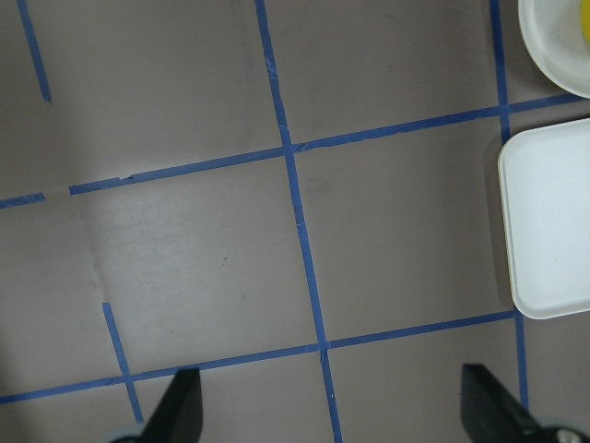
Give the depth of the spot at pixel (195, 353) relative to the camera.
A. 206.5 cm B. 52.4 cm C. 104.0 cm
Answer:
B
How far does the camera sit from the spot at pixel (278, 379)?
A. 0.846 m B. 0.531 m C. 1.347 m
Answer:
B
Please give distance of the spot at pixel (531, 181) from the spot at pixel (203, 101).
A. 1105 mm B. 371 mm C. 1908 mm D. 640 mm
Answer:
B
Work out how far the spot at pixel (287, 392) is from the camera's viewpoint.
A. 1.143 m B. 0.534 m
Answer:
B
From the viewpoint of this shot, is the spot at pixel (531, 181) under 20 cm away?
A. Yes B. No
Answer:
B
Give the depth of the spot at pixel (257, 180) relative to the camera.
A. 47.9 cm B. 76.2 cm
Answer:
A
